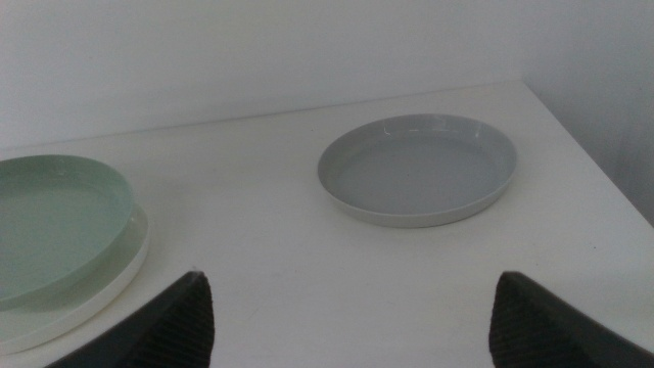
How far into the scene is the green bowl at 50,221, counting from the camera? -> 454 millimetres.
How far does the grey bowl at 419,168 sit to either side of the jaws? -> 82 millimetres right.
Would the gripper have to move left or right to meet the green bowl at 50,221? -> Left.
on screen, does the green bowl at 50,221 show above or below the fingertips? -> Above.
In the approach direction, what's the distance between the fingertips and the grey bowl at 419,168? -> 329 millimetres.
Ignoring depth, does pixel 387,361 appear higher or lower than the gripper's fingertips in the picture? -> Lower.
